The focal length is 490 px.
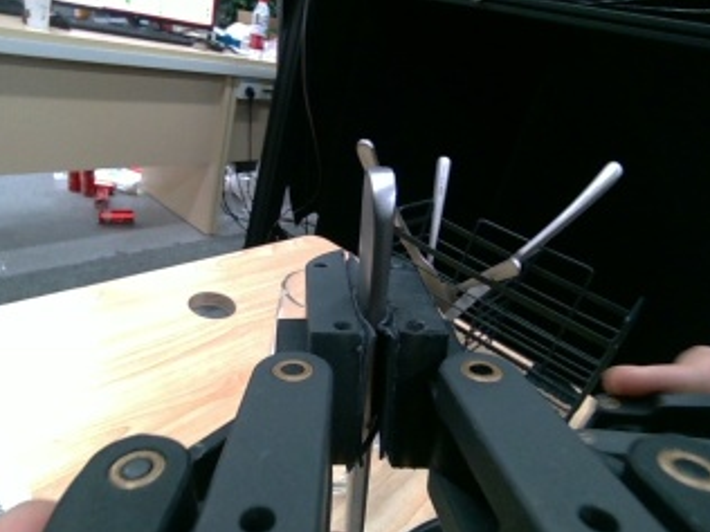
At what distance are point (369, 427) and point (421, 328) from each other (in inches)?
0.85

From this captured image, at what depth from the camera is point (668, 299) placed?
3.553 ft

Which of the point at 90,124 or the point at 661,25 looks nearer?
the point at 661,25

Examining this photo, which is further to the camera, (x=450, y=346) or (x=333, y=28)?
(x=333, y=28)

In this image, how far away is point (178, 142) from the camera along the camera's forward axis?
1769mm

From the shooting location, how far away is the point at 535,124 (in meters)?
1.166

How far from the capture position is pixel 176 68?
5.271 feet

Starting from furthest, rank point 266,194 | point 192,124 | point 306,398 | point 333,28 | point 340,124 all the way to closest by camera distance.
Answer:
point 192,124 → point 266,194 → point 340,124 → point 333,28 → point 306,398

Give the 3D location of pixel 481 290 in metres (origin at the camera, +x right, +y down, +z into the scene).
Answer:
(0.109, 0.021, 0.434)

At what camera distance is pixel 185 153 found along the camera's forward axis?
181.5 centimetres

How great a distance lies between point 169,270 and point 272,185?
1.141m

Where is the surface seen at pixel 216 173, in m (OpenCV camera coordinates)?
(-0.575, -0.383, 1.985)

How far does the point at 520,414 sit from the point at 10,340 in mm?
435

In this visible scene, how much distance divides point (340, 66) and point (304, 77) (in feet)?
0.365

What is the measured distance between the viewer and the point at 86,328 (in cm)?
41.2

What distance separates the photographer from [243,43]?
6.206 ft

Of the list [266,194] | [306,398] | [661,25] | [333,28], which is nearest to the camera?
[306,398]

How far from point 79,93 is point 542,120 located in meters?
1.302

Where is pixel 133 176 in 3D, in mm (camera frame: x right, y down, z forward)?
(-1085, -442, 2303)

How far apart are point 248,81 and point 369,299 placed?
6.413ft

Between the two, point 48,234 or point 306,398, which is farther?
point 48,234

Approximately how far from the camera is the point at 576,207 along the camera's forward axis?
17.01 inches

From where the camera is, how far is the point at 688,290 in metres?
1.058
